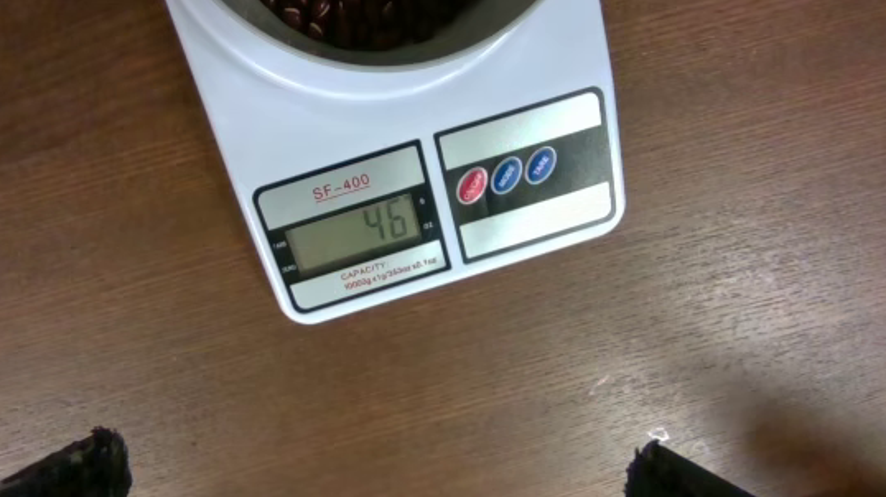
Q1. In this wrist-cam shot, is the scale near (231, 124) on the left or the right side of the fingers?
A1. Left.

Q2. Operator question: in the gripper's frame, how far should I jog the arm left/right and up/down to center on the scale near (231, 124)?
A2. Left 5.8 centimeters, up 3.7 centimeters.

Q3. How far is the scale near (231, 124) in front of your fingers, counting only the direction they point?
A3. 13.4 centimeters.

